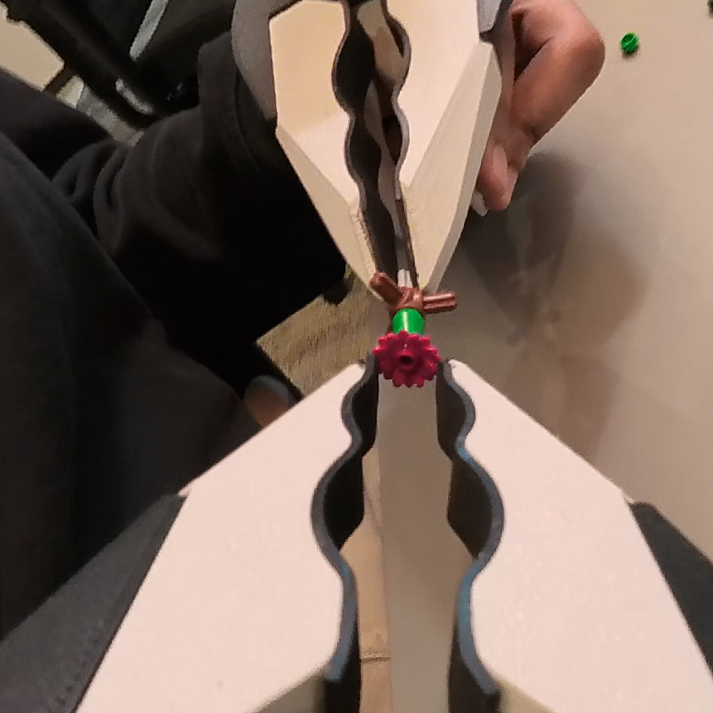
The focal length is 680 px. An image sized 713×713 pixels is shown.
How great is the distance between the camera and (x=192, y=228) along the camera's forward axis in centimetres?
37.0

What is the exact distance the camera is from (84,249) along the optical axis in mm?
349

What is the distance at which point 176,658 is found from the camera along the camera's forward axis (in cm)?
7.0

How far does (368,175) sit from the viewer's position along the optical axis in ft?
0.621

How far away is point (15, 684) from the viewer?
69 millimetres

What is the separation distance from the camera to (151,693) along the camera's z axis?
0.067 m

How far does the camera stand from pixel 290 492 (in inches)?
3.74

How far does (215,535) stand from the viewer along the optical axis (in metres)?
0.088
